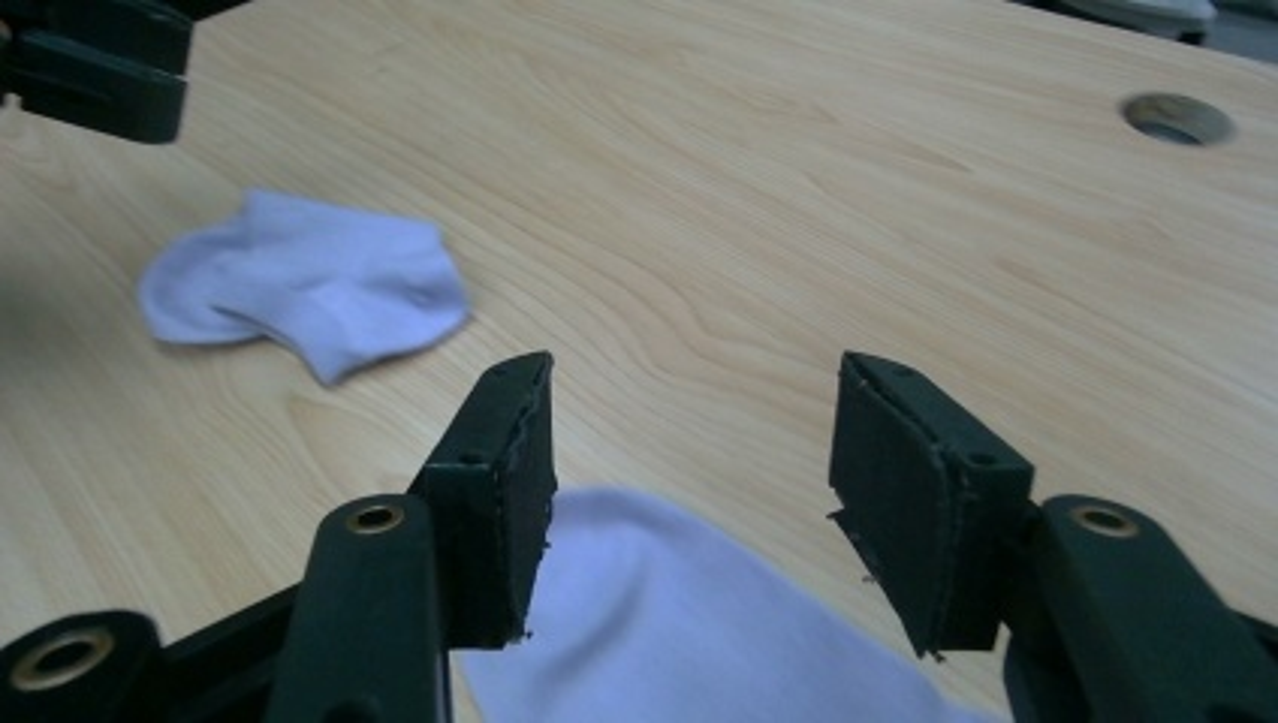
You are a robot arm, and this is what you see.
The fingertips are 9.8 cm off the table.
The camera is 19.0 cm above the table.
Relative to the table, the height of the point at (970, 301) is 0.0 cm.
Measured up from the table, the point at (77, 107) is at 8.9 cm.
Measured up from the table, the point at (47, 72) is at 9.8 cm.
